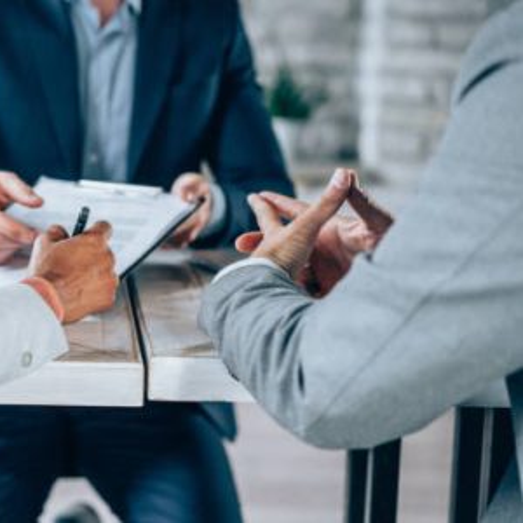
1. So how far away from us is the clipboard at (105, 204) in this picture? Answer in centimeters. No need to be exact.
171 cm
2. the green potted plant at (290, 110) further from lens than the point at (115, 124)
yep
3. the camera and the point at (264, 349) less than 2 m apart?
yep
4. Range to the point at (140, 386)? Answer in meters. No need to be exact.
1.43 m
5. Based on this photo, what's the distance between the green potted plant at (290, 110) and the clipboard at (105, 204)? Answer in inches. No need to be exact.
81 in
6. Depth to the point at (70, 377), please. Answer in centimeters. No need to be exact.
143 cm
